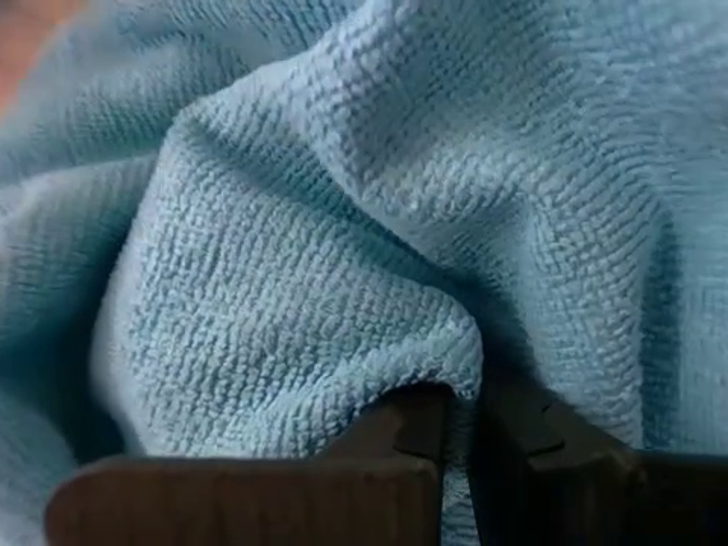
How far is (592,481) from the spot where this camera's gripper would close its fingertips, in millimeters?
65

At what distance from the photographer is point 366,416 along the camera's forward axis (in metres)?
0.069

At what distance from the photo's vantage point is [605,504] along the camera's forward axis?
0.040m

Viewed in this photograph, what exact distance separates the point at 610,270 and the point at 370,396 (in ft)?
0.152

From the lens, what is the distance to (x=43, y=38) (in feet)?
0.637

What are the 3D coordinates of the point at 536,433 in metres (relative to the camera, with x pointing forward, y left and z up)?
(0.063, -0.023, -0.021)

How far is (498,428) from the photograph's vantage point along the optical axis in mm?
68

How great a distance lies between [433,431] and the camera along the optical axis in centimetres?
6.5

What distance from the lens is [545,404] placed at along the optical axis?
7.1cm

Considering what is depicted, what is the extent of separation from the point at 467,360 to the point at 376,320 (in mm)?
17

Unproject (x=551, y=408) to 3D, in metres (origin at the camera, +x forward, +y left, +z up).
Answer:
(0.070, -0.028, -0.020)

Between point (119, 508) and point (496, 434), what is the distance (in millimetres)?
49

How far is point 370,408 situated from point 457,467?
0.026 meters

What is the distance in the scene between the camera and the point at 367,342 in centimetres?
8.5

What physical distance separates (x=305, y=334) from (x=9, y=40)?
0.631ft

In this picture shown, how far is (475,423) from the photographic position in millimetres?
79

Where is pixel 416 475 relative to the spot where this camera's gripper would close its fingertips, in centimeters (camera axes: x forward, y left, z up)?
(-7.3, 1.6, 0.5)

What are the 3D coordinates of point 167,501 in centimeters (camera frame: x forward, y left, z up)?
(3.6, 1.4, -1.6)

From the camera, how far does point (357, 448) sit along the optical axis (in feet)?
0.199

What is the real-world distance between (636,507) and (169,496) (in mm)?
35
